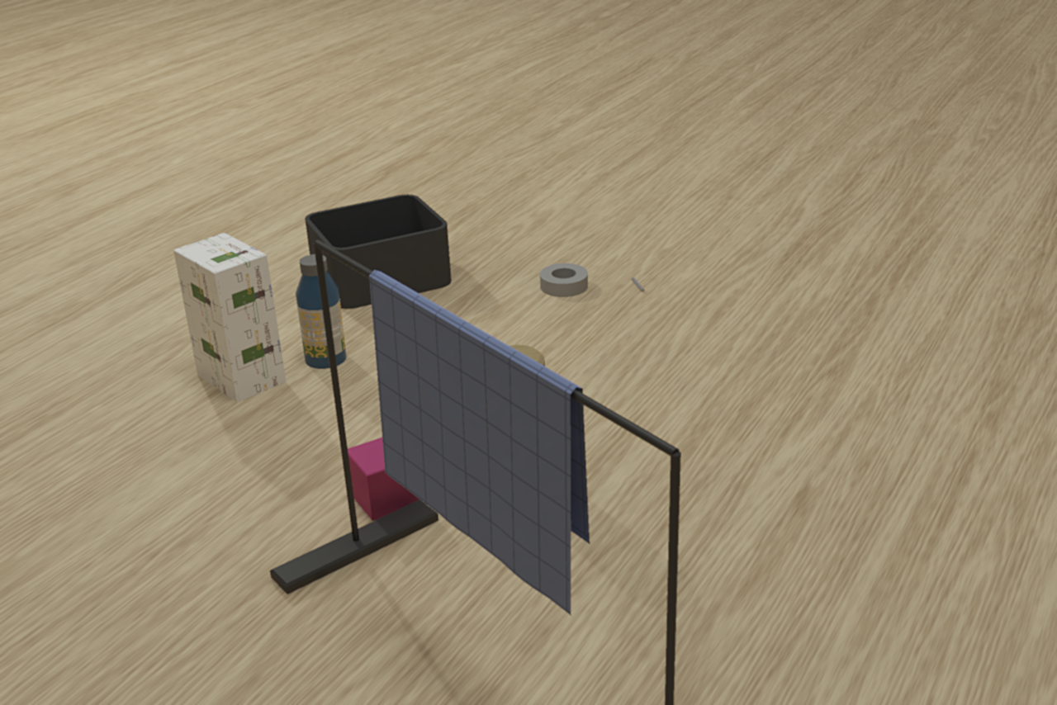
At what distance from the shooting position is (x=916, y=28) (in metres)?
2.631

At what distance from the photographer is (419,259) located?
1.551 metres

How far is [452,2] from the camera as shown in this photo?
300.4 cm

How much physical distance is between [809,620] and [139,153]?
1.521 metres

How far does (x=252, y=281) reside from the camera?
51.39 inches

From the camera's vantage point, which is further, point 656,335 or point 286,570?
point 656,335

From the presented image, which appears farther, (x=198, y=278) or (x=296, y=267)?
(x=296, y=267)

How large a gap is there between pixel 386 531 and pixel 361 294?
0.492 metres

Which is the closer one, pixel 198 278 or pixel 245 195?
pixel 198 278

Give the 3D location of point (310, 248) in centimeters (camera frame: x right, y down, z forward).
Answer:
(-28.8, -13.6, 160.3)

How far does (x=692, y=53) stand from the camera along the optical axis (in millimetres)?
2524

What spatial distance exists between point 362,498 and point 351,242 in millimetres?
578

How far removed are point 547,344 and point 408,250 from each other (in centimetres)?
23.4

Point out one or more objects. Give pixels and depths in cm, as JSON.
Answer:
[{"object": "bin", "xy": [389, 257], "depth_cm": 153.1}, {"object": "box", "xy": [230, 315], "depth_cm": 130.1}]

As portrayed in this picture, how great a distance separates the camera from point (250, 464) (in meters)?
1.238

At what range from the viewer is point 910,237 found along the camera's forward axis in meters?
1.670

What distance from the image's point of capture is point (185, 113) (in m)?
2.288

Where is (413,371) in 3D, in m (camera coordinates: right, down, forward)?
(-0.084, 0.014, 0.890)
